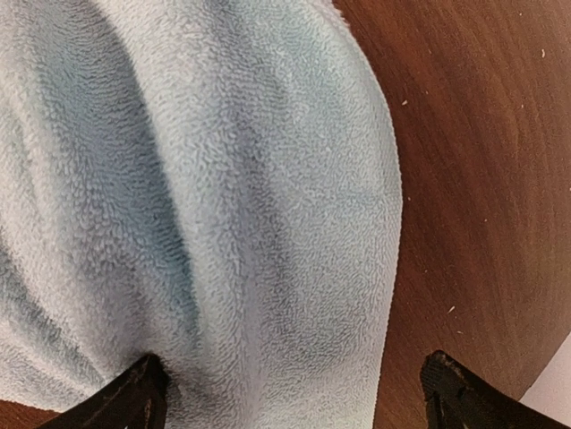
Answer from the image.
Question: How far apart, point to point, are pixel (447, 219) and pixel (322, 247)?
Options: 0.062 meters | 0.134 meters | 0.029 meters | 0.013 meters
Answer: 0.062 meters

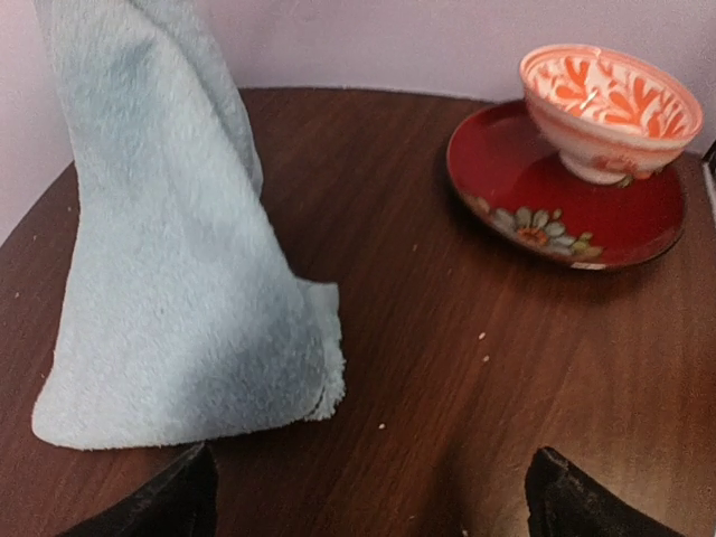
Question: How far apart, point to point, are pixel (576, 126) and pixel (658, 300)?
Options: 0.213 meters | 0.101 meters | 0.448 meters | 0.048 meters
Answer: 0.101 meters

